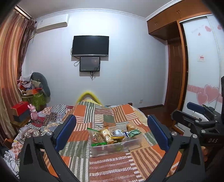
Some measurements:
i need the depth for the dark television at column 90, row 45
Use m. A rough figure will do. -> The dark television at column 90, row 45 sits about 1.48 m away.
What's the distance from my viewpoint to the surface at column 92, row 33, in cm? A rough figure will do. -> Approximately 149 cm.
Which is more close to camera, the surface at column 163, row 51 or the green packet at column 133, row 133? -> It's the green packet at column 133, row 133.
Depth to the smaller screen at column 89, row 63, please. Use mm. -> It's about 1551 mm away.
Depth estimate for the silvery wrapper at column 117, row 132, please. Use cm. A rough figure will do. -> Estimated at 37 cm.
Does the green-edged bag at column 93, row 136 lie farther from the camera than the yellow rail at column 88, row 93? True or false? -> false
